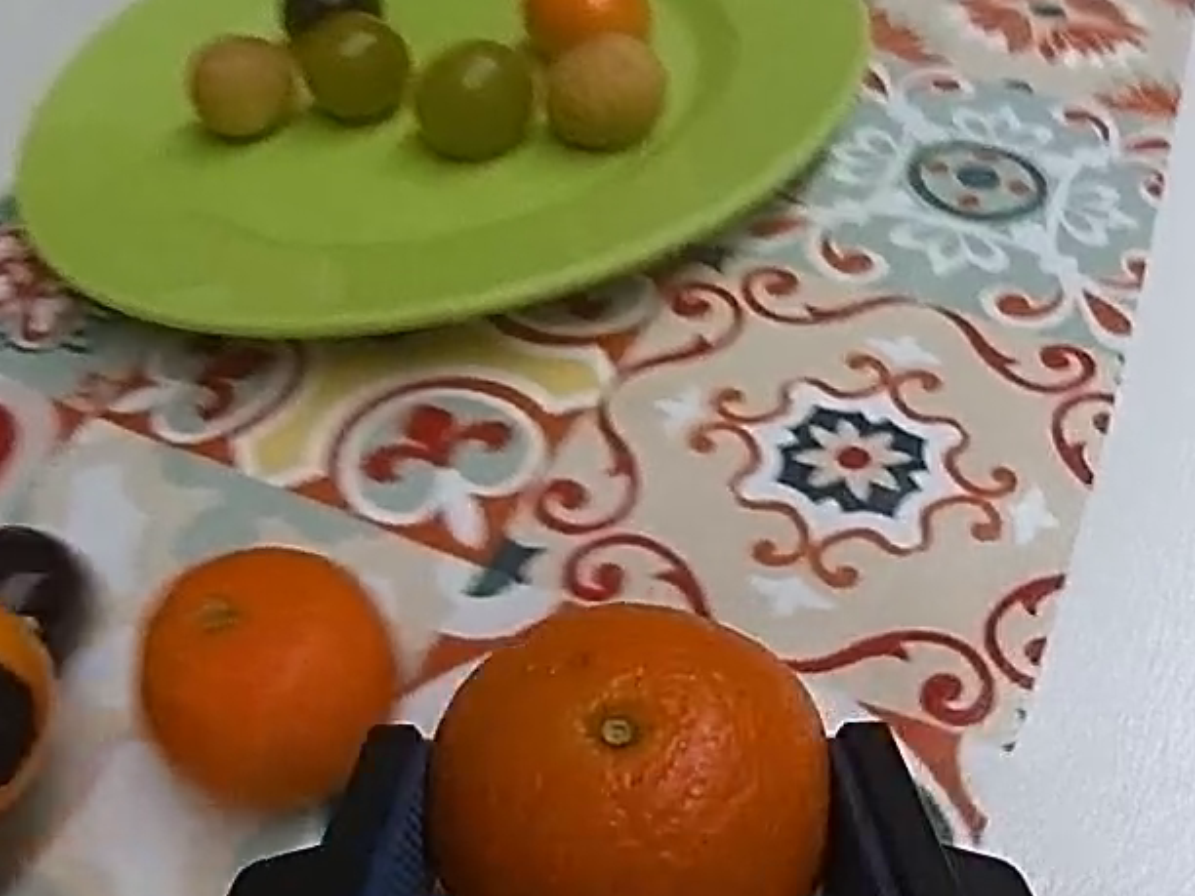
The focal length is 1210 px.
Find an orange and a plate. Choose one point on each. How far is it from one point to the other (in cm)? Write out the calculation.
Orange: at (625, 791), depth ≈ 9.9 cm
Plate: at (321, 227), depth ≈ 26.4 cm
Difference in the image plane ≈ 10.3 cm
Depth difference = 26.4 − 9.9 = 16.5 cm
Distance = √(difference in the image plane² + depth difference²) = √(10.3² + 16.5²) = 19.5 cm
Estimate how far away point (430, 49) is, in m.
0.32
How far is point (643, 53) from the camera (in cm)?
26.4
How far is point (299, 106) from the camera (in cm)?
30.3
